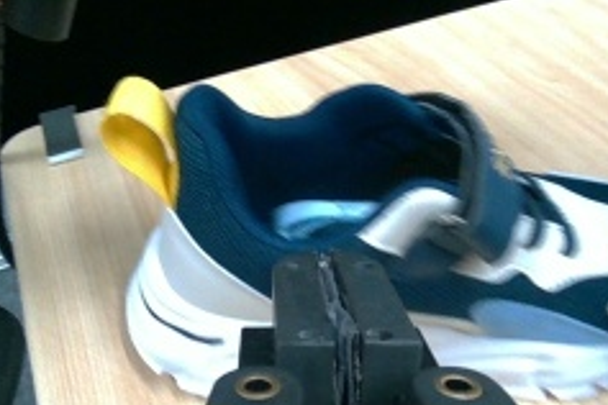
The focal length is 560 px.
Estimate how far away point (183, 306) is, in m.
0.196
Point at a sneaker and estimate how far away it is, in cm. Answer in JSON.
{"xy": [557, 270], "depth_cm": 18.0}
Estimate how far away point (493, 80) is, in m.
0.350
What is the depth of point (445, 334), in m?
0.201
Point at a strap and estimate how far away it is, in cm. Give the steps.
Location: (139, 119)
Edge pixels: (107, 144), (173, 138)
Apparent size = sqrt((173 - 107)^2 + (144 - 138)^2) = 66 px
Real size ≈ 2.0 cm
Depth = focal length * real size / apparent size = 560 * 2.0 / 66 = 17.0 cm
